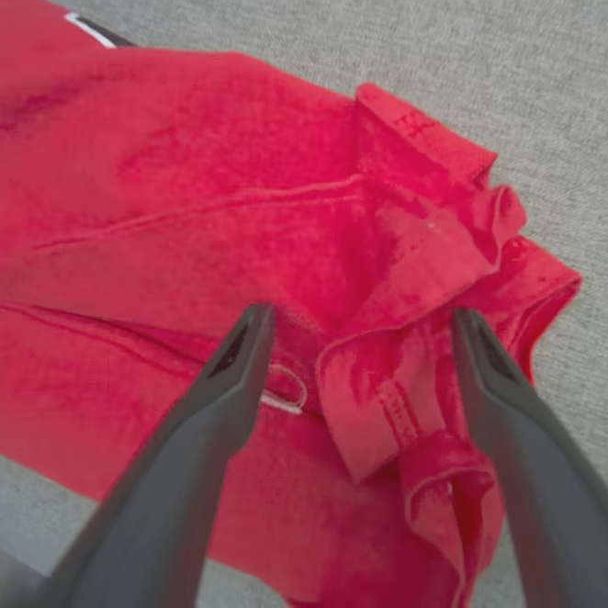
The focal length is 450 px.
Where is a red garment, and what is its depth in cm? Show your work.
Pixel: (53, 193)
Opposite edges: (53, 478), (188, 53)
Size in pixels = √((188 − 53)² + (478 − 53)²) = 446 px
Actual size ≈ 14.2 cm
Distance = focal length × actual size ÷ size in pixels = 450 × 14.2 ÷ 446 = 14.3 cm
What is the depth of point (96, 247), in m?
0.14
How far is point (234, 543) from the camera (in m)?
0.13
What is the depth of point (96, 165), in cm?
13.7
